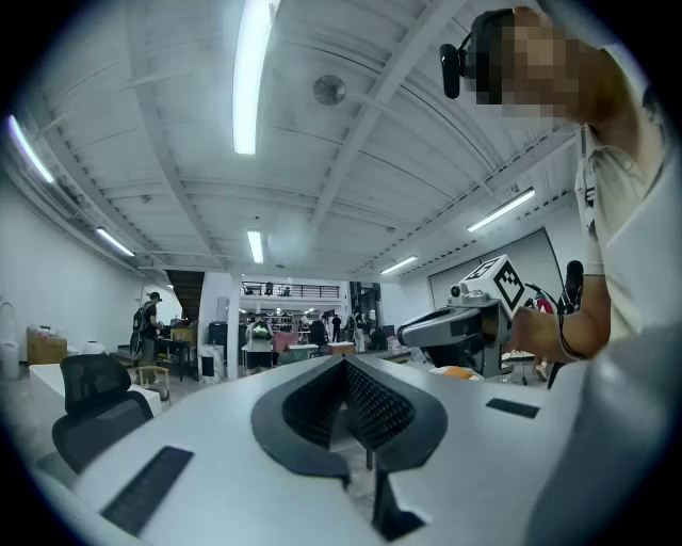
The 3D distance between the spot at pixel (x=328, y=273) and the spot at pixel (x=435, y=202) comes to 3.31 metres.
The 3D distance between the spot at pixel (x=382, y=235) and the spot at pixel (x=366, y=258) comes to 1.14 metres.
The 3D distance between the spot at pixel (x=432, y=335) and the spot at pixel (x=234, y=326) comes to 4.42 metres.
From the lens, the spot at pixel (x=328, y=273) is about 4.70 metres away.
